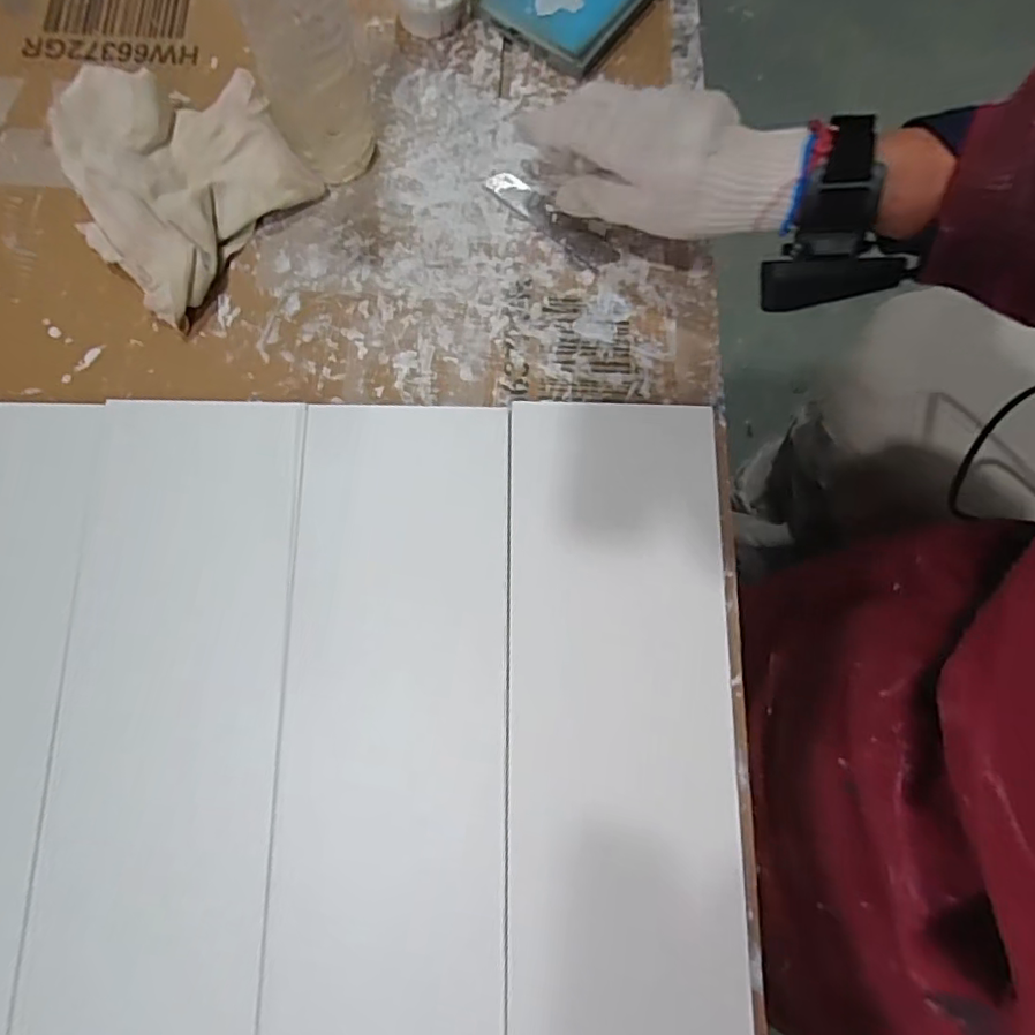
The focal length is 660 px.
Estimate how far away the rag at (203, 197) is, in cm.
42.4
